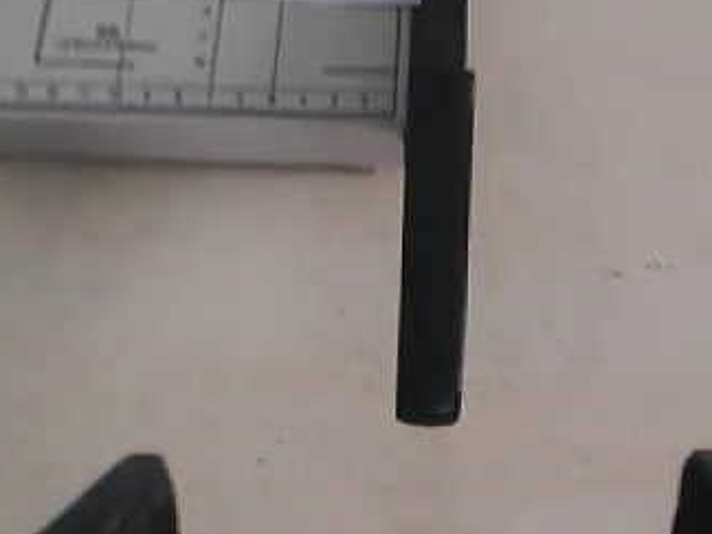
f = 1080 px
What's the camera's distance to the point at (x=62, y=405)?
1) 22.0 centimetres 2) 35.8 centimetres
2) 35.8 centimetres
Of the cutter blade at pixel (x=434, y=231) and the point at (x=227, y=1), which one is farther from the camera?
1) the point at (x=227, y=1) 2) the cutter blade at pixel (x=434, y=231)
1) the point at (x=227, y=1)
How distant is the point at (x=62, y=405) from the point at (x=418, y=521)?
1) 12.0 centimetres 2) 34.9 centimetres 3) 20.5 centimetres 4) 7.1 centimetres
1) 12.0 centimetres
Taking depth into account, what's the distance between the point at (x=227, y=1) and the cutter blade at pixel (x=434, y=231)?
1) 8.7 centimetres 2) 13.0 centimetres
2) 13.0 centimetres
